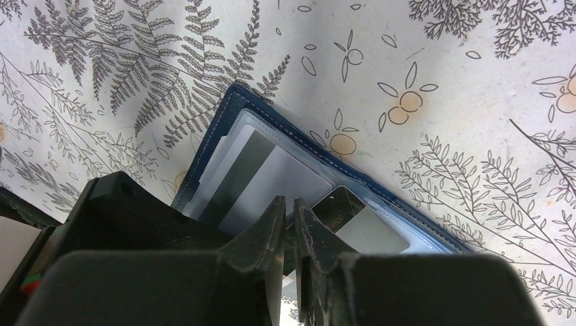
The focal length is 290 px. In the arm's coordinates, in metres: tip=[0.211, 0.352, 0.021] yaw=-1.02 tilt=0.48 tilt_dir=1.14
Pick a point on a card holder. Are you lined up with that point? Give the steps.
Card holder: pixel (242, 111)
Going straight down, the gripper lands at: (296, 188)
Error right in the image ≈ -0.029 m
Error up in the image ≈ 0.040 m
Image right, in the arm's axes = (cos(yaw), sin(yaw)) = (cos(-1.02), sin(-1.02)) = (0.523, -0.852)
Image up, in the arm's axes = (-sin(yaw), cos(yaw)) = (0.852, 0.523)
Move = error right · image right + error up · image up = -0.029 · (0.523, -0.852) + 0.040 · (0.852, 0.523) = (0.019, 0.046) m
Goal = tip + move = (0.211, 0.352) + (0.019, 0.046) = (0.230, 0.398) m
Distance to move = √(0.019² + 0.046²) = 0.050 m
Lined up (within 0.02 m)? 0.050 ≥ 0.02, so no
